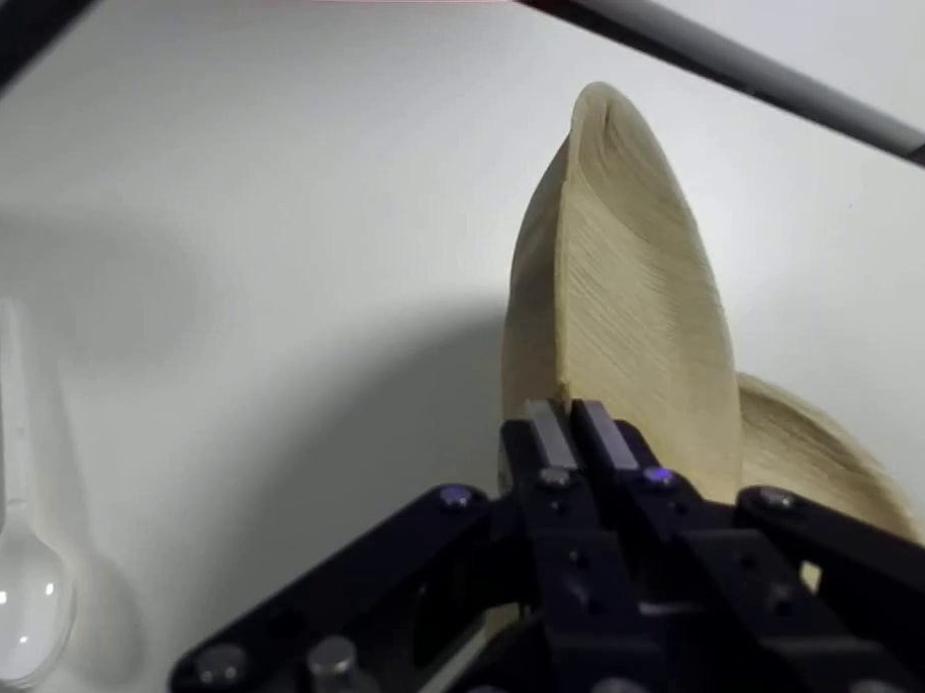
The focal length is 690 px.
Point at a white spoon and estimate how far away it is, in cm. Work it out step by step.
Position in the image: (19, 599)
Opposite edges: (19, 313), (19, 687)
Apparent size = 687 - 313 = 374 px
Real size: about 16.2 cm
Depth = focal length * real size / apparent size = 690 * 16.2 / 374 = 29.9 cm
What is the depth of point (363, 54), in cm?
39.6
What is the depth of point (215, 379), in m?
0.333
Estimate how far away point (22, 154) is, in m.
0.344
